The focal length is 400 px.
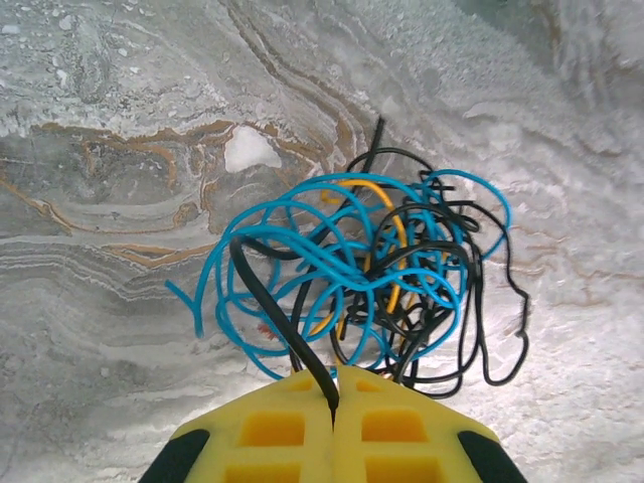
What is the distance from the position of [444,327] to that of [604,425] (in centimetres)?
11.5

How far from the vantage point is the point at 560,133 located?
0.717ft

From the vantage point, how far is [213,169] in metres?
0.143

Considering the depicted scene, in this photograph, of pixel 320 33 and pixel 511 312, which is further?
pixel 511 312

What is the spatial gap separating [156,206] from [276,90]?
65 mm

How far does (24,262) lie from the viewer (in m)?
0.118

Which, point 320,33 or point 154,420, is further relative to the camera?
point 320,33

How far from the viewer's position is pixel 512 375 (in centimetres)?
18.5

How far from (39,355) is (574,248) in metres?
0.241

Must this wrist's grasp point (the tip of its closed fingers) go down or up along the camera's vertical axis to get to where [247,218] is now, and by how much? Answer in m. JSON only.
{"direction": "up", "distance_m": 0.044}

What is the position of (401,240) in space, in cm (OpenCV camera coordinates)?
(2.8, 0.0, 14.6)

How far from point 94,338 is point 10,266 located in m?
0.032

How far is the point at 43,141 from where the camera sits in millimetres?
124

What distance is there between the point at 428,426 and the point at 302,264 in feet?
0.300

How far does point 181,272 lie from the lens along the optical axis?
135 millimetres

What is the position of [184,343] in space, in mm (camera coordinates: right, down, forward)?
(-48, 34, 133)

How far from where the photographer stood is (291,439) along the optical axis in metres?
0.071

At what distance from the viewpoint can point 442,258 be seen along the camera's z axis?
152 mm

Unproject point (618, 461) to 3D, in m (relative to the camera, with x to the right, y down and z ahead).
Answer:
(0.152, 0.115, 0.205)

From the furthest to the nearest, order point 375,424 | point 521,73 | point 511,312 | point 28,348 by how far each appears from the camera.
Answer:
point 521,73 → point 511,312 → point 28,348 → point 375,424

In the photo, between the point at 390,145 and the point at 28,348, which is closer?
the point at 28,348

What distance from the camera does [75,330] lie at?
121 mm

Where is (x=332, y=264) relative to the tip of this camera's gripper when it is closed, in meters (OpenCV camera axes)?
(0.001, -0.028, 0.038)

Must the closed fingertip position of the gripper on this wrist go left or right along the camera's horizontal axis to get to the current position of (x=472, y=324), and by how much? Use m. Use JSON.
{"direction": "right", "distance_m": 0.065}

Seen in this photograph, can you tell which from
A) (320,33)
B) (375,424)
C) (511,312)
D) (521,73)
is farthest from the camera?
(521,73)

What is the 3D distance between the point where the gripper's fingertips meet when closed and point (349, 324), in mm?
62

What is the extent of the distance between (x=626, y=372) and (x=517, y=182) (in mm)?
124
